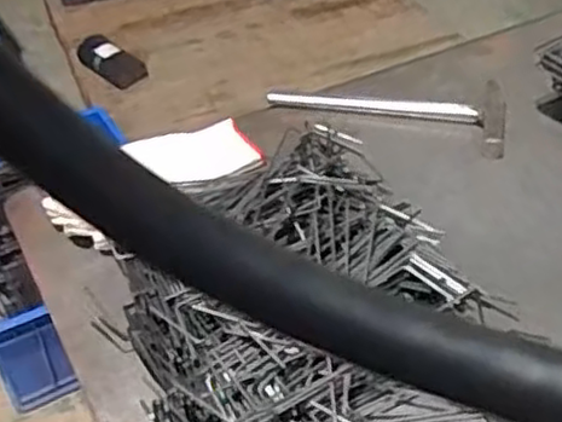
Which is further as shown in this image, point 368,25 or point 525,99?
point 368,25

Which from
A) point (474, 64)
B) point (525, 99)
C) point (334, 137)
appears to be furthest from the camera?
point (474, 64)

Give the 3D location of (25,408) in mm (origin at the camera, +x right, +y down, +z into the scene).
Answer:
(-462, 357, 1503)

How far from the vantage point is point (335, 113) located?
0.94 meters

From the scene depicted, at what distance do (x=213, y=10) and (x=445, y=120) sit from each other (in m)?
1.62

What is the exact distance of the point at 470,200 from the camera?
82.5 centimetres

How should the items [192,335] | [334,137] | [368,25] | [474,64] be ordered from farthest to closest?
[368,25], [474,64], [334,137], [192,335]

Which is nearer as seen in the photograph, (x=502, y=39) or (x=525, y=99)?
(x=525, y=99)

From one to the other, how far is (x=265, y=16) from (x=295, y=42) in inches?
7.44

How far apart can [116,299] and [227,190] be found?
0.15m

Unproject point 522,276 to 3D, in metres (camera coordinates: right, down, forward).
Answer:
(0.210, 0.057, 0.720)

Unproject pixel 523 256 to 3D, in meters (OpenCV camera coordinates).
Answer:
(0.218, 0.041, 0.742)

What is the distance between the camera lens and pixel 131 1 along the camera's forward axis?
8.114ft

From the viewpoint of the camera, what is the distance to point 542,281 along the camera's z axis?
71.3cm

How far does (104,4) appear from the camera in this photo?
8.052 ft

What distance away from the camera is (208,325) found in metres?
0.67

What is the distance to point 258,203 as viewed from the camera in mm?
776

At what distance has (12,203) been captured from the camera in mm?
860

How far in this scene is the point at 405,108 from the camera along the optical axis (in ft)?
3.03

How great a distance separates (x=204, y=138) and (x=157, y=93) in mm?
1254

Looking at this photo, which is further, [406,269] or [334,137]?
[334,137]

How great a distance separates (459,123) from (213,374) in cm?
43.1

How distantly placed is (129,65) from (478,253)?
1.54 m
